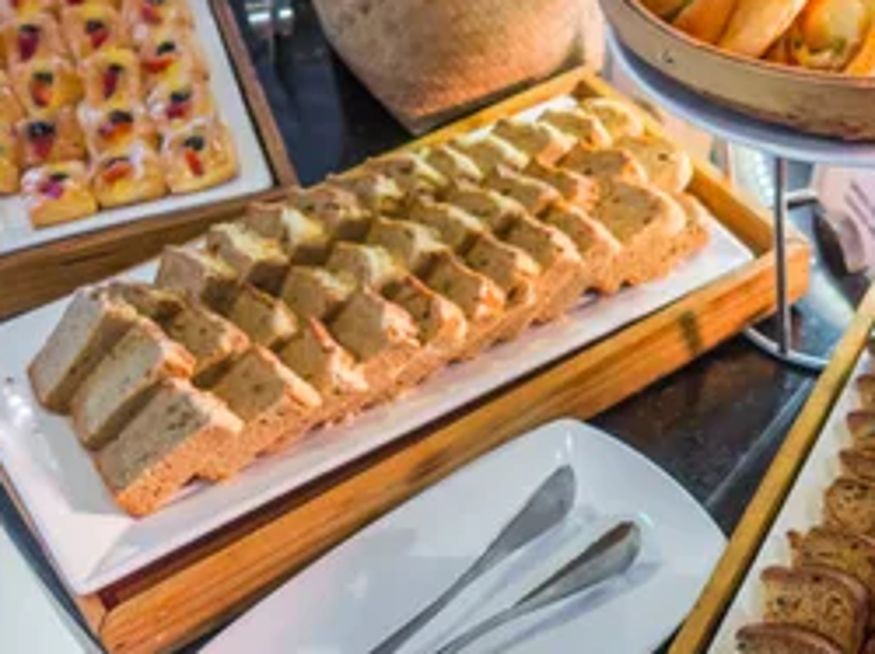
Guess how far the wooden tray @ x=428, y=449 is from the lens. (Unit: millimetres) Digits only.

1115

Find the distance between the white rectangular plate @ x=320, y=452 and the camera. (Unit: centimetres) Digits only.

110

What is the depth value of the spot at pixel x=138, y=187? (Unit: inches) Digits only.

49

